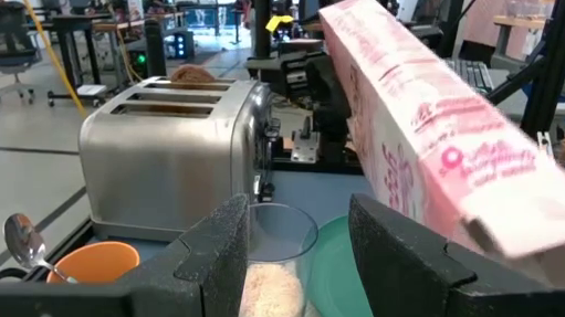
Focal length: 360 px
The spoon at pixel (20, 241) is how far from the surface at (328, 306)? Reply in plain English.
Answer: Roughly 32 cm in a straight line.
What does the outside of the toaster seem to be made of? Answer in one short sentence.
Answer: It seems to be made of brushed metal.
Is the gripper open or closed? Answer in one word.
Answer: Open
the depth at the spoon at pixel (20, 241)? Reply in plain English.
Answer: About 30 cm.
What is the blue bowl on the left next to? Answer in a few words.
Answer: The bowl is orange, beside the toaster.
